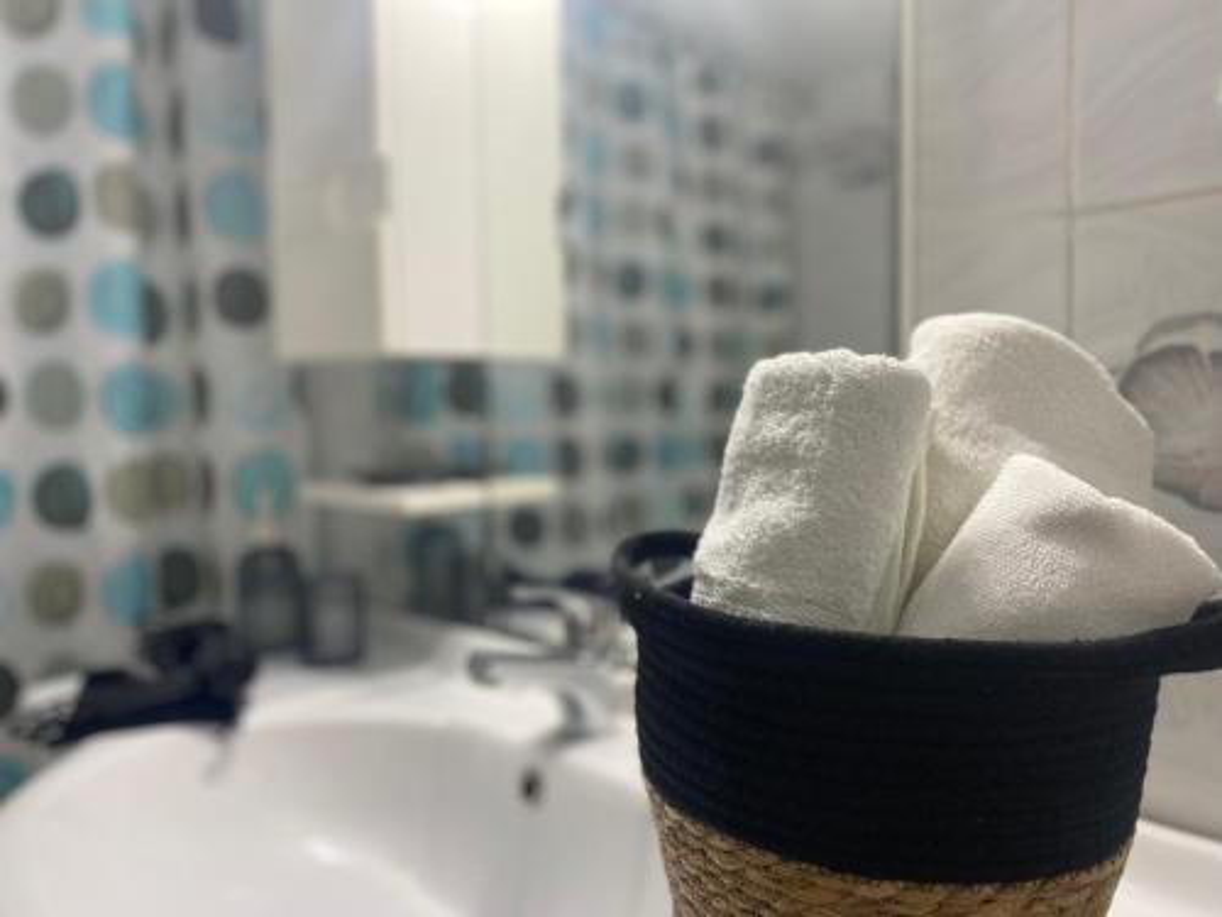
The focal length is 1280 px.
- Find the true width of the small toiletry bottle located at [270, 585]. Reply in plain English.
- Looks like 2.8 in.
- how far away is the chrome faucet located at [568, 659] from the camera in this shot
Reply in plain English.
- The depth is 42.2 in.
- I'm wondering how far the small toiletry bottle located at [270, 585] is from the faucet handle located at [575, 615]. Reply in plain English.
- ~16.9 in
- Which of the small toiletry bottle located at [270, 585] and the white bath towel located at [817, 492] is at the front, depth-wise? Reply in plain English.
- I'd say the white bath towel.
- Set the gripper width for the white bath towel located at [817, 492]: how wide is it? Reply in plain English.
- I'd put it at 3.8 in.
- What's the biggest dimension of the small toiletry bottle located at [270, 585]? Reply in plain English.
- I'd guess 6.7 in.
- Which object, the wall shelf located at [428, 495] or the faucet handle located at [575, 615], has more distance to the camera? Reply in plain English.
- The wall shelf, it's more distant.
